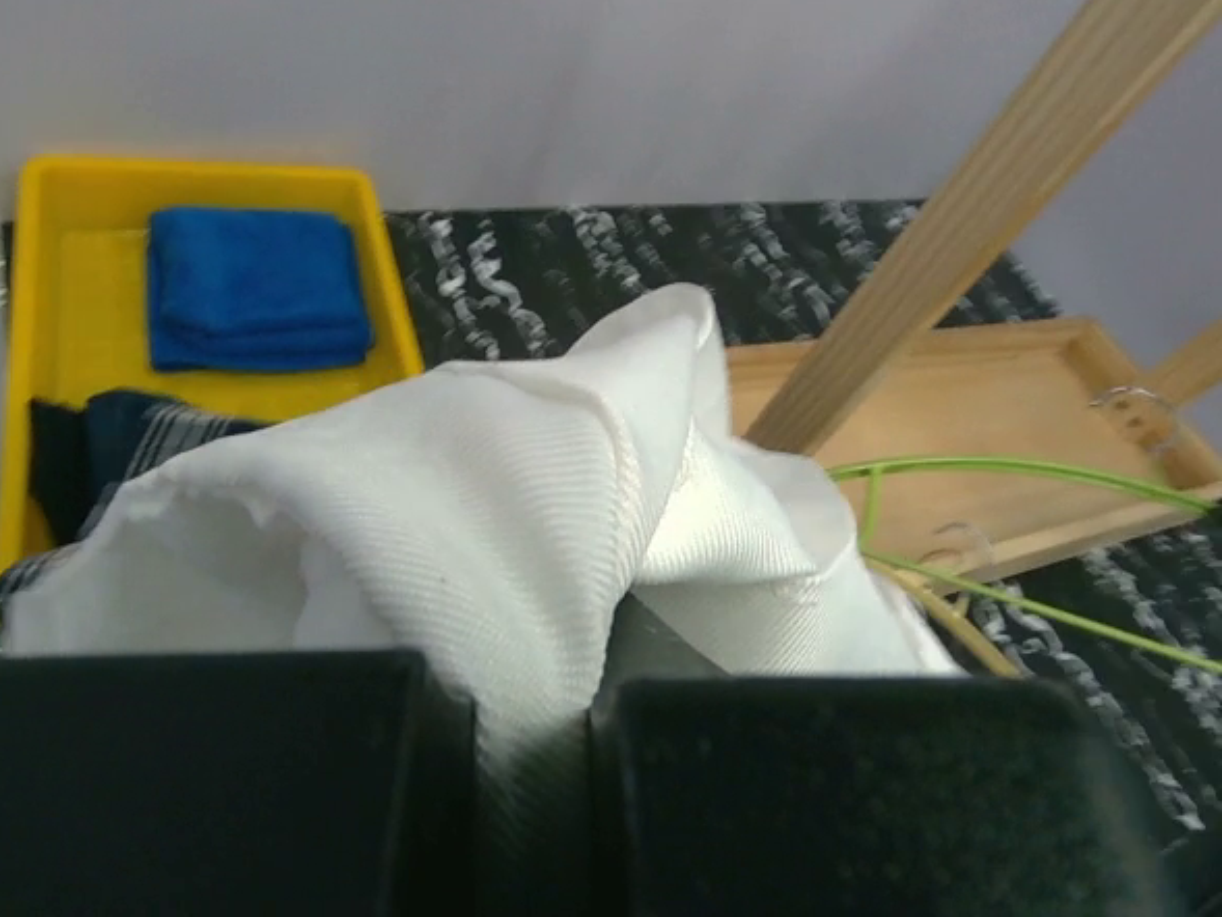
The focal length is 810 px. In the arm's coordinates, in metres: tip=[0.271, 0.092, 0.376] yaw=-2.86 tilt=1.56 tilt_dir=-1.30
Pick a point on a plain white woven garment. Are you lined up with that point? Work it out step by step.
Plain white woven garment: at (467, 513)
Where the gripper would land, going straight down: (375, 890)
Error right in the image ≈ -0.022 m (measured parallel to the ground, though from here the point appears right of the landing spot)
Error up in the image ≈ -0.029 m (measured parallel to the ground, though from here the point appears above the landing spot)
Image right, in the arm's axes = (cos(yaw), sin(yaw)) = (cos(-2.86), sin(-2.86)) = (-0.961, -0.278)
Image up, in the arm's axes = (-sin(yaw), cos(yaw)) = (0.278, -0.961)
Move = error right * image right + error up * image up = -0.022 * (-0.961, -0.278) + (-0.029) * (0.278, -0.961) = (0.013, 0.034) m
Target = tip + move = (0.271, 0.092) + (0.013, 0.034) = (0.284, 0.126) m
Length of the move = sqrt(0.013^2 + 0.034^2) = 0.036 m
Lined up (within 0.02 m)? 0.036 >= 0.02, so no
